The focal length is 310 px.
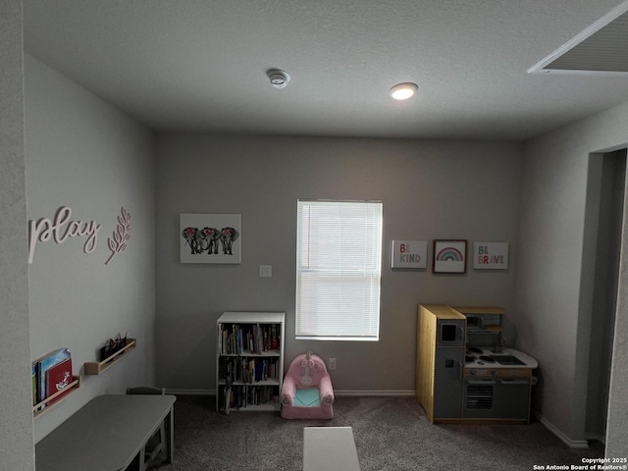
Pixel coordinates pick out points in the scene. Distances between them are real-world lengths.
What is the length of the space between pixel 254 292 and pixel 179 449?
1404 mm

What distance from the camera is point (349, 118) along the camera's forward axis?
2598 millimetres

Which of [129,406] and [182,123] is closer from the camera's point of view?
[129,406]

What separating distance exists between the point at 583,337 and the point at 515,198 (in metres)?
1.40

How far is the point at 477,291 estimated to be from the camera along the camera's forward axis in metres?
3.26

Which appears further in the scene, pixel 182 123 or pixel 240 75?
pixel 182 123

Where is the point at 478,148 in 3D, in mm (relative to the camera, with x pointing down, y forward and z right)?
(-890, 3211, 1685)

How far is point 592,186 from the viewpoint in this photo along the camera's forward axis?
2.48 meters

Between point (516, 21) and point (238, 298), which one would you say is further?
point (238, 298)

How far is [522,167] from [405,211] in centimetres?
128

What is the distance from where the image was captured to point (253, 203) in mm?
3188

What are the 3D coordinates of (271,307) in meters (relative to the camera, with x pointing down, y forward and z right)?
(0.74, 3.23, -0.44)

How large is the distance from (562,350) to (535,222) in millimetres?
1164

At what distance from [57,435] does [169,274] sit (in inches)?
60.6

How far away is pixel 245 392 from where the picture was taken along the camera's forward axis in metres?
2.96

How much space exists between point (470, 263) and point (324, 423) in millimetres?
2123

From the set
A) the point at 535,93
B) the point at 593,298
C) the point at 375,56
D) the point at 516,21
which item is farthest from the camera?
the point at 593,298

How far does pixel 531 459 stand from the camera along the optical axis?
242 centimetres

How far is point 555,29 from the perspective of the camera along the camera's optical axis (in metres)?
1.38

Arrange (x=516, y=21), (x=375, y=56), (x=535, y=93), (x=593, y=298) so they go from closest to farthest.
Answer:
1. (x=516, y=21)
2. (x=375, y=56)
3. (x=535, y=93)
4. (x=593, y=298)

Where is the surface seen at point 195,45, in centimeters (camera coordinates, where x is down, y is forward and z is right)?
(-94, 155, -59)

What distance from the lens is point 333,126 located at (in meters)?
2.82

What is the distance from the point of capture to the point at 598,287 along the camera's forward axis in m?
2.55
